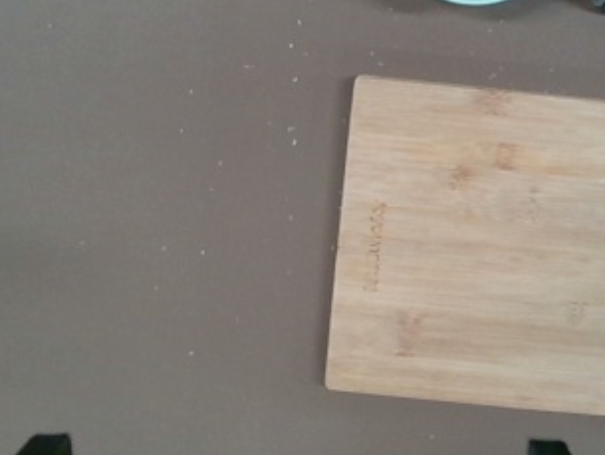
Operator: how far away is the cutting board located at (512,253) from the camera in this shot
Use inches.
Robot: 21.6 in
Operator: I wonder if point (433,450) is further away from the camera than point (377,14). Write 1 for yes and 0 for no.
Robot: 1
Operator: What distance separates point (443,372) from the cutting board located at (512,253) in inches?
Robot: 4.2 in
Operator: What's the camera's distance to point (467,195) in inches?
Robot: 21.2 in
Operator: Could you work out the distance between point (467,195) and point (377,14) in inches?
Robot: 5.6 in
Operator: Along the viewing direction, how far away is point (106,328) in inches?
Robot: 24.0 in
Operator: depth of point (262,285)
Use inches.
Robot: 23.1 in
